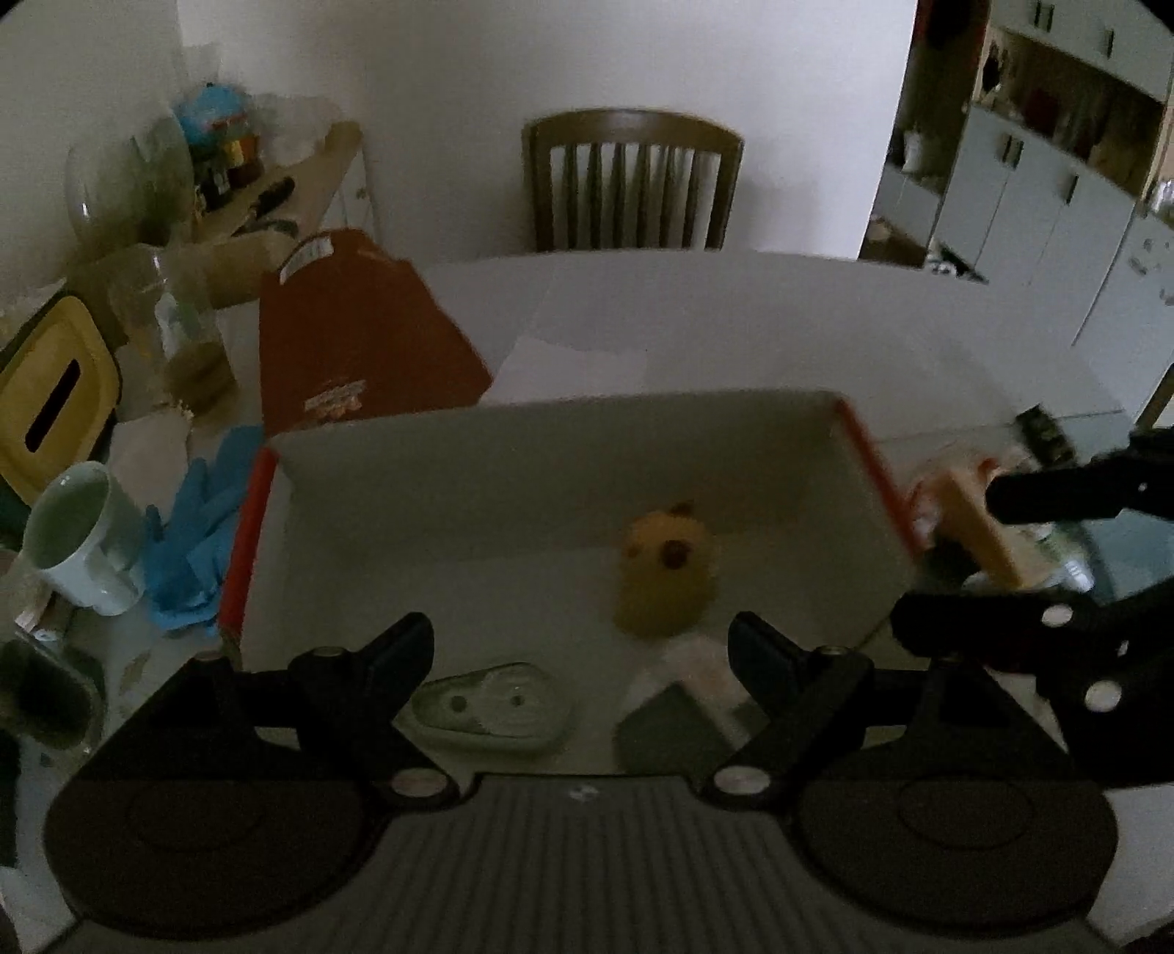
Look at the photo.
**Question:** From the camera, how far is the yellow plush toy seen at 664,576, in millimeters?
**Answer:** 237 mm

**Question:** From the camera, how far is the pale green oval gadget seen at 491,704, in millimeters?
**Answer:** 243 mm

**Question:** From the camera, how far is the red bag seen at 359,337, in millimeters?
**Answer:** 376 mm

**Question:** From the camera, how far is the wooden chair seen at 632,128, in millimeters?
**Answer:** 963 mm

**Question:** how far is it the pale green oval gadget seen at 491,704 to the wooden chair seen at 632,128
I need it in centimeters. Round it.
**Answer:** 112 cm

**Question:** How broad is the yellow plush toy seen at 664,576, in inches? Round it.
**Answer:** 2 in

